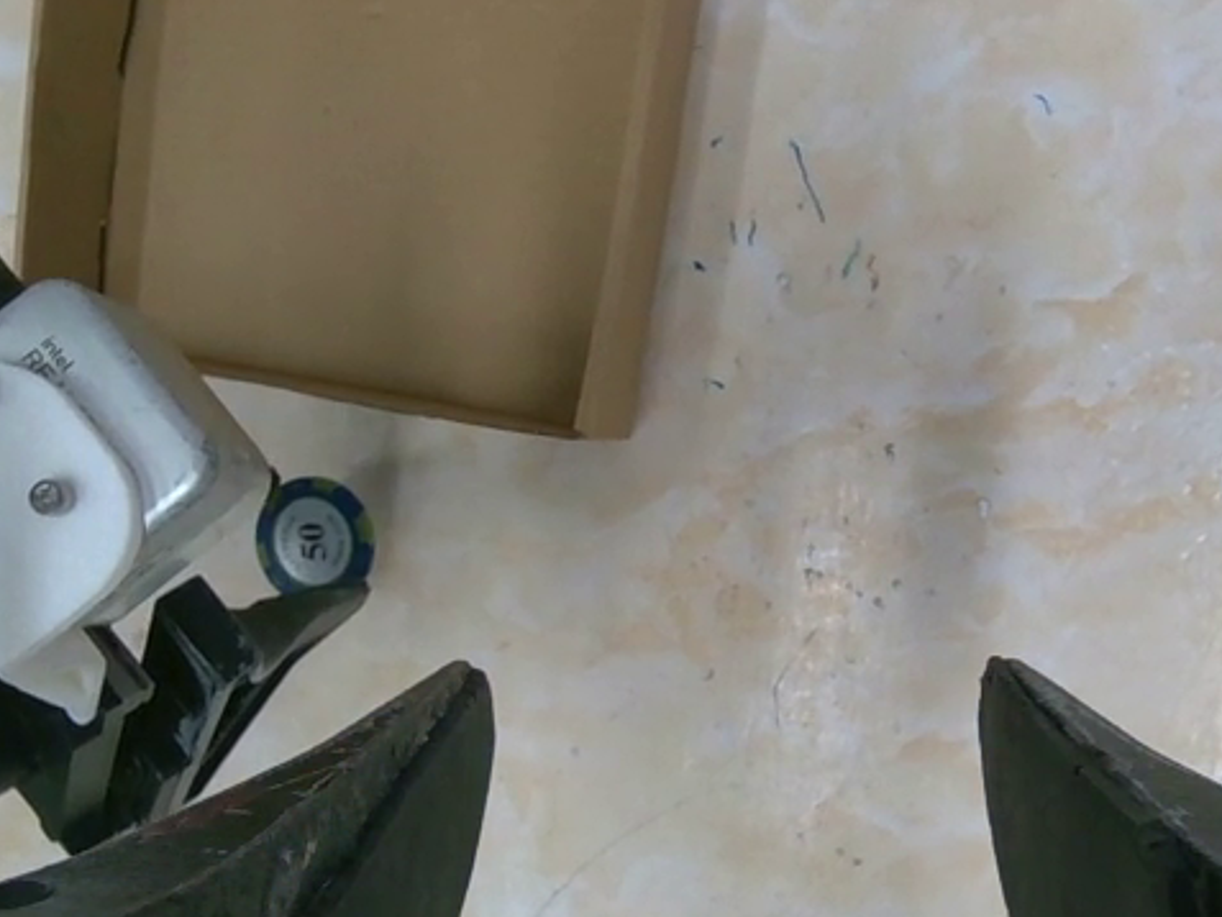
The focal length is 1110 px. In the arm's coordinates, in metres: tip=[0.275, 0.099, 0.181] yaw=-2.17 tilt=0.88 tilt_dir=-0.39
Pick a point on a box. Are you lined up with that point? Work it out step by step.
Box: pixel (352, 137)
Spot straight below the gripper: (896, 595)
Gap right in the picture: about -0.169 m
Gap up in the picture: about 0.140 m
Picture right, in the arm's axes = (cos(yaw), sin(yaw)) = (cos(-2.17), sin(-2.17)) = (-0.564, -0.826)
Picture up, in the arm's axes = (-sin(yaw), cos(yaw)) = (0.826, -0.564)
Move = gap right * picture right + gap up * picture up = -0.169 * (-0.564, -0.826) + 0.140 * (0.826, -0.564) = (0.211, 0.061) m
New position = tip + move = (0.275, 0.099) + (0.211, 0.061) = (0.486, 0.160) m
Distance to move = sqrt(0.211^2 + 0.061^2) = 0.220 m
Lined up (within 0.02 m)? 0.220 >= 0.02, so no
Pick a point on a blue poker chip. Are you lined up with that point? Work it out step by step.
Blue poker chip: pixel (313, 521)
Spot straight below the gripper: (896, 595)
Gap right in the picture: about -0.172 m
Gap up in the picture: about 0.020 m
Picture right, in the arm's axes = (cos(yaw), sin(yaw)) = (cos(-2.17), sin(-2.17)) = (-0.564, -0.826)
Picture up, in the arm's axes = (-sin(yaw), cos(yaw)) = (0.826, -0.564)
Move = gap right * picture right + gap up * picture up = -0.172 * (-0.564, -0.826) + 0.020 * (0.826, -0.564) = (0.114, 0.131) m
New position = tip + move = (0.275, 0.099) + (0.114, 0.131) = (0.389, 0.230) m
Distance to move = sqrt(0.114^2 + 0.131^2) = 0.174 m
Lined up (within 0.02 m)? 0.174 >= 0.02, so no
